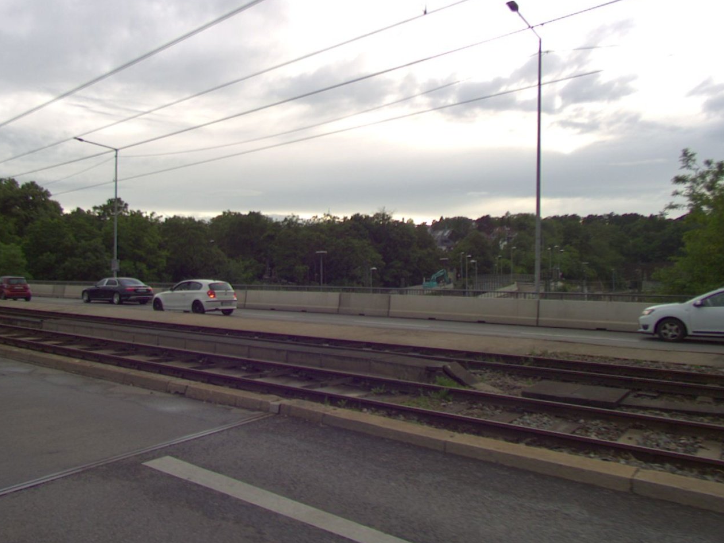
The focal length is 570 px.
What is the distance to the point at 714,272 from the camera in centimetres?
2044

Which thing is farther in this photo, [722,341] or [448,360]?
[722,341]

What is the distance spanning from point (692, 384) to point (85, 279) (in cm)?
7115

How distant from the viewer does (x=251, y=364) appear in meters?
10.9

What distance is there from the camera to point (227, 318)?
21.0m

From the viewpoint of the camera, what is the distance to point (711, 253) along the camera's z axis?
19.5 metres

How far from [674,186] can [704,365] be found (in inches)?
514

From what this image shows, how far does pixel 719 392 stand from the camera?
31.0ft

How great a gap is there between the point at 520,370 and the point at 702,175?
15.7 metres

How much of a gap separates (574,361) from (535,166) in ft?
39.6

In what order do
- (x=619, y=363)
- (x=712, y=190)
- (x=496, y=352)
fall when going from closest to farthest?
(x=619, y=363) → (x=496, y=352) → (x=712, y=190)

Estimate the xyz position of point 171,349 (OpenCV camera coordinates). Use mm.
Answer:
(-4234, 1685, 12344)

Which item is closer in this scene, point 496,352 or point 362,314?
point 496,352

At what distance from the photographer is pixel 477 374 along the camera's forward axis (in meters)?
10.1

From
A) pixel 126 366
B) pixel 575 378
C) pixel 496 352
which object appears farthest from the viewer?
pixel 496 352

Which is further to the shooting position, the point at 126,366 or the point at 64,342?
the point at 64,342

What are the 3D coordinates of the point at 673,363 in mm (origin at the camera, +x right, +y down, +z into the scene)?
(5809, 1679, 11555)

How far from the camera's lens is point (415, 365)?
10.8 m

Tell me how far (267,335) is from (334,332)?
292 cm

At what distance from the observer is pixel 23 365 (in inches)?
372

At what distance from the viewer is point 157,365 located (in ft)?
37.0

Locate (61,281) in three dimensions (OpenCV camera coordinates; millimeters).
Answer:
(-37798, 1226, 68366)

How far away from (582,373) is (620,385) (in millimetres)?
1755
